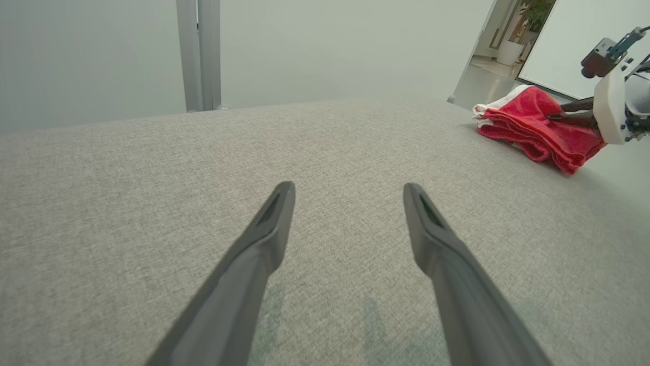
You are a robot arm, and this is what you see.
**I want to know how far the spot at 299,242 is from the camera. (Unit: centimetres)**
16.1 centimetres, roughly.

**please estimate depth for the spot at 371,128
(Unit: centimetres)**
Close to 32.8 centimetres.

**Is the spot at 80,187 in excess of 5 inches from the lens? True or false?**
True

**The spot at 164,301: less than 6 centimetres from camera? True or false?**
False

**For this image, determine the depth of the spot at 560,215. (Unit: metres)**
0.253 metres or so.

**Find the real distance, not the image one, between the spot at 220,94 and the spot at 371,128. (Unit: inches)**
Looks like 16.4 inches.

